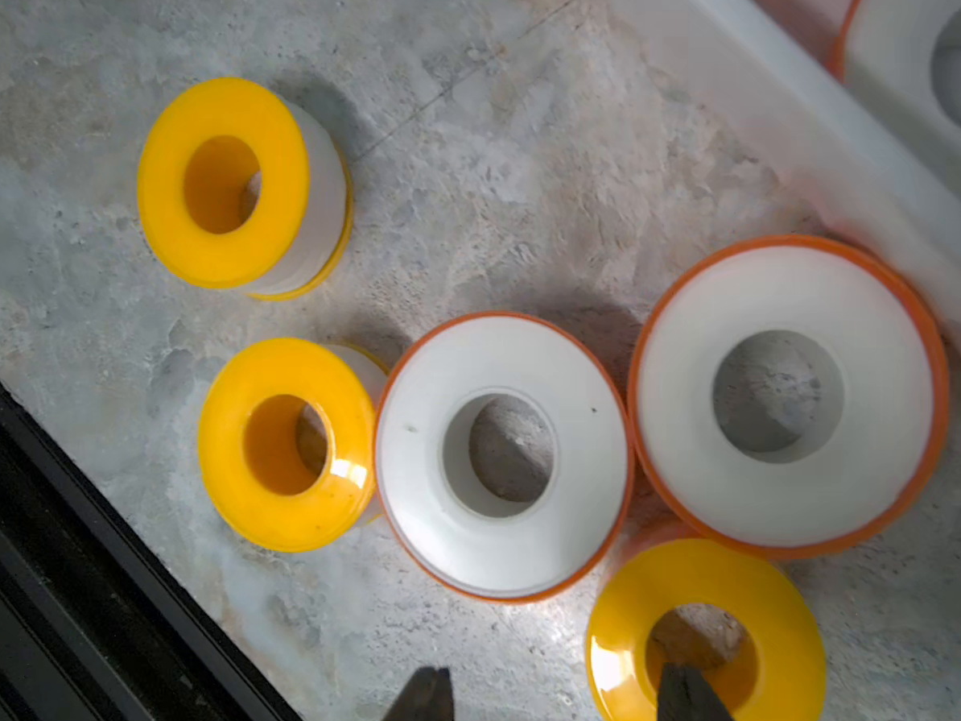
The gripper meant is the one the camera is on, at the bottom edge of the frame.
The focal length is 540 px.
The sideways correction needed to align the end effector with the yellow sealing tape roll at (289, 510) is 7.3 centimeters to the left.
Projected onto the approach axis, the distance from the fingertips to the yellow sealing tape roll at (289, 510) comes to 6.0 centimeters.
